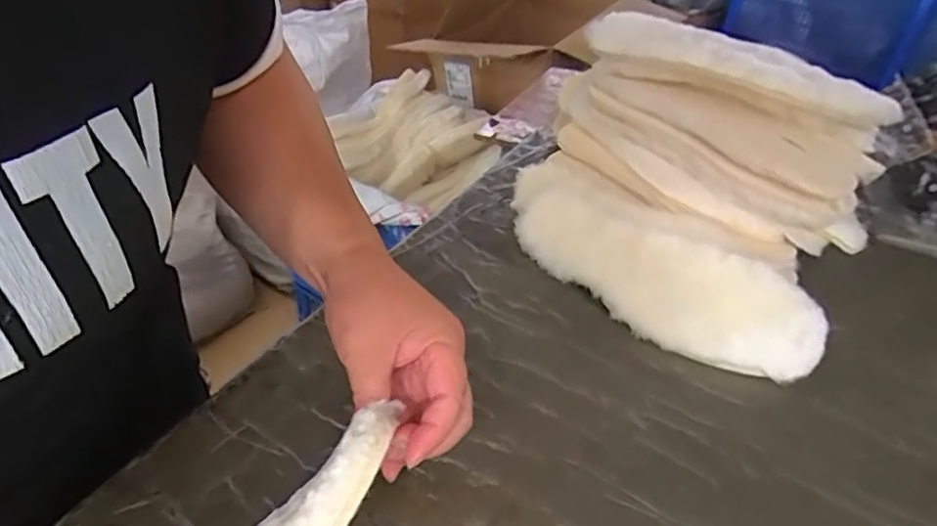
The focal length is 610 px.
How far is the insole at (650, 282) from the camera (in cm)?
56.6
